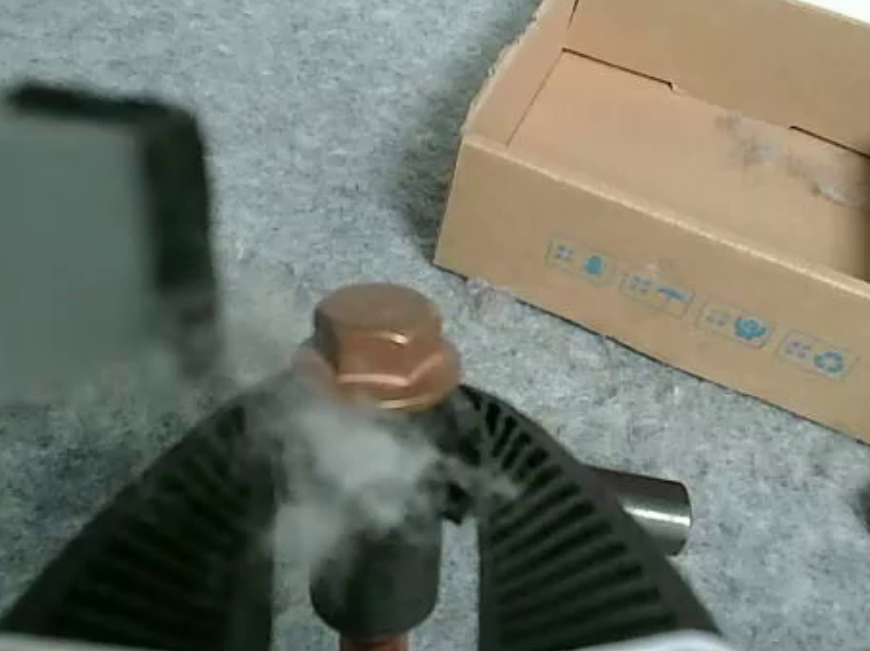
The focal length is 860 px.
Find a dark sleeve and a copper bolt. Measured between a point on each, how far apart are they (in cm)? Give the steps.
Dark sleeve: at (376, 575), depth ≈ 10.7 cm
Copper bolt: at (382, 345), depth ≈ 9.8 cm
Offset across the image ≈ 3.0 cm
Depth offset = 10.7 - 9.8 = 0.9 cm
Straight-line distance = √(offset across the image² + depth offset²) = √(3.0² + 0.9²) = 3.1 cm
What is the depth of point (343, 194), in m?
0.290
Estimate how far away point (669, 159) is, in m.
0.330
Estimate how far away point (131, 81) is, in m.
0.312
